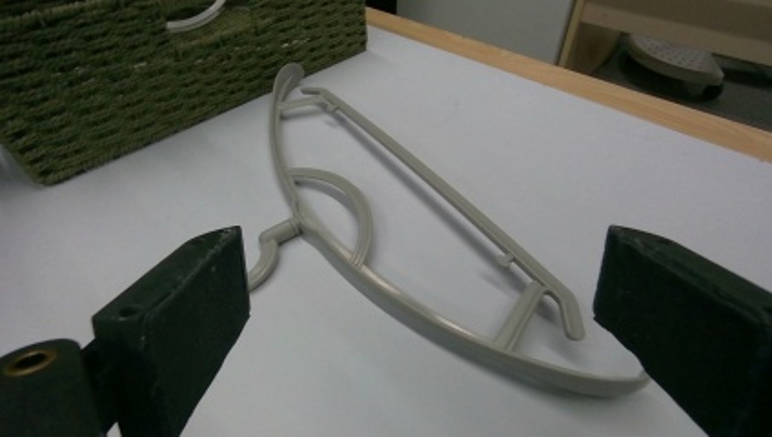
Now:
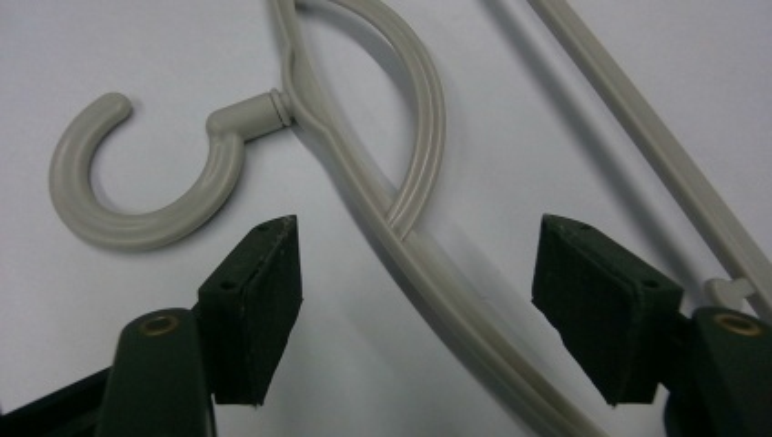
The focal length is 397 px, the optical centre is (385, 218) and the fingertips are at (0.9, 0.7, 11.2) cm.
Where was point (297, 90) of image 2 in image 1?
[301, 215]
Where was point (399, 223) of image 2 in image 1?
[357, 262]
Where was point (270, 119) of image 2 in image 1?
[290, 231]
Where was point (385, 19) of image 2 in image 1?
[339, 181]
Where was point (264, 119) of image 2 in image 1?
[287, 231]
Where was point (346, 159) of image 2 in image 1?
[328, 241]
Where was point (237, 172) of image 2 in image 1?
[275, 259]
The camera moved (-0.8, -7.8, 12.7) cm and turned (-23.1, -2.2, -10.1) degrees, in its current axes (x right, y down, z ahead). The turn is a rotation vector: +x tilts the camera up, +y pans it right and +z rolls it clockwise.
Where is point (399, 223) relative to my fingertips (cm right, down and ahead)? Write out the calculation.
Match in image 1: (357, 262)
Lens distortion: small
With the camera's turn undone = (357, 262) rotated by (23.1, 2.2, 10.1) degrees = (379, 95)
Shift in y = 95 − 223 = -128 px
Pixels from centre = 95 − 218 = -123 px
Depth = (focal length × move down − pixels from centre × move ahead) / shift = (397 × (-7.8) − (-123) × 12.7) / (-128) = (-3096.6 − (-1562.1)) / (-128) = -1534.5 / (-128) = 12.0 cm
Right of the camera = (x − centre x) × depth / focal length = (399 − 385) × 12.0 / 397 = 0.4 cm
Down from the camera = (y − centre y) × depth / focal length = (223 − 218) × 12.0 / 397 = 0.2 cm
From the fingertips = (right, down, depth) − fingertips = (0.4, 0.2, 12.0) − (0.9, 0.7, 11.2) = (-0.5, -0.5, 0.8) cm
If I closed now, would that point be between the fingertips? maybe
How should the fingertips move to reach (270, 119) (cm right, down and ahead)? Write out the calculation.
Match in image 1: (290, 231)
Lens distortion: small
With the camera's turn undone = (290, 231) rotated by (23.1, 2.2, 10.1) degrees = (313, 48)
Shift in y = 48 − 119 = -71 px
Pixels from centre = 48 − 218 = -170 px
Depth = (focal length × move down − pixels from centre × move ahead) / shift = (397 × (-7.8) − (-170) × 12.7) / (-71) = (-3096.6 − (-2159)) / (-71) = -937.6 / (-71) = 13.2 cm
Right of the camera = (x − centre x) × depth / focal length = (270 − 385) × 13.2 / 397 = -3.8 cm
Down from the camera = (y − centre y) × depth / focal length = (119 − 218) × 13.2 / 397 = -3.3 cm
From the fingertips = (right, down, depth) − fingertips = (-3.8, -3.3, 13.2) − (0.9, 0.7, 11.2) = (-4.7, -4.0, 2.0) cm
If I closed now, would that point be between the fingertips? no
